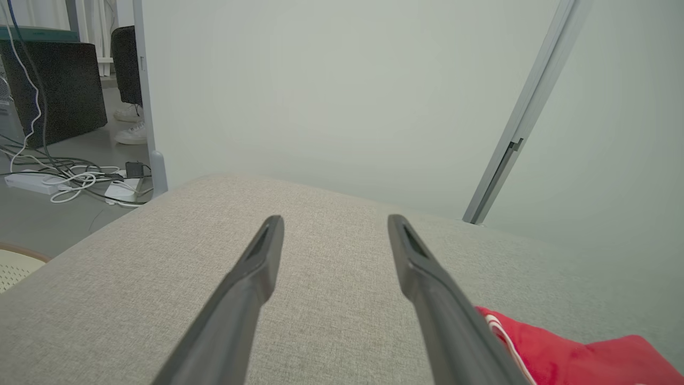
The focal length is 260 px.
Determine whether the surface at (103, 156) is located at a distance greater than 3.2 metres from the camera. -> No.
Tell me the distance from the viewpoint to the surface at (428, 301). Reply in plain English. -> The surface at (428, 301) lies at roughly 0.068 metres from the camera.
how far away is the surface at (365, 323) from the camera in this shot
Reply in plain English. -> From the look of it, the surface at (365, 323) is 0.235 metres from the camera.
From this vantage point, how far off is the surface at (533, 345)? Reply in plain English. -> In this image, the depth of the surface at (533, 345) is roughly 0.213 metres.
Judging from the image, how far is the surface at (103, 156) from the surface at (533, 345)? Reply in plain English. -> Straight-line distance, the surface at (103, 156) to the surface at (533, 345): 1.828 metres.
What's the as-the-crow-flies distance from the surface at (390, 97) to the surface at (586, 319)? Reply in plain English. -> Taking depth into account, the surface at (390, 97) and the surface at (586, 319) are 0.549 metres apart.
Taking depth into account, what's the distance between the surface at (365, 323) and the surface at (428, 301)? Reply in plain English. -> As the crow flies, the surface at (365, 323) to the surface at (428, 301) is 0.191 metres.
